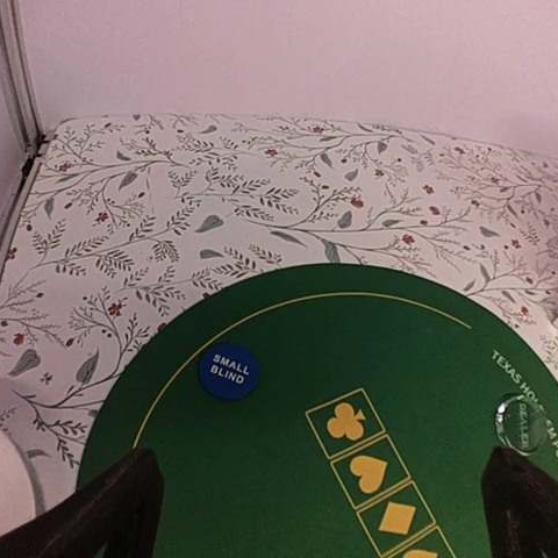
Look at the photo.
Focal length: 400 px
If the gripper shifted slightly left, as seen from its camera, would its distance to the blue disc become smaller or larger?
Smaller.

If the gripper must avoid moving toward the blue disc, should it shift left or right in the camera image?
Right.

Moving the white bowl at [7, 488] the greatest distance sideways to touch a side border, which border, right or left, would it touch?
Right.

